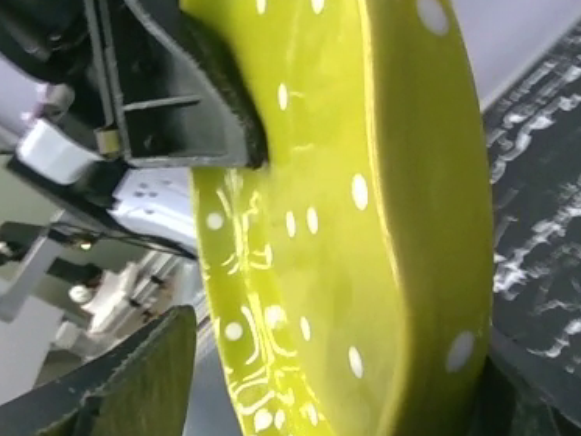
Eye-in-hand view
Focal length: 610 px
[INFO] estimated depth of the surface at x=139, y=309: 148.3cm.
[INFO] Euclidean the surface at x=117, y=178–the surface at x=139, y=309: 92.8cm.
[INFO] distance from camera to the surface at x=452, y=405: 9.6cm.
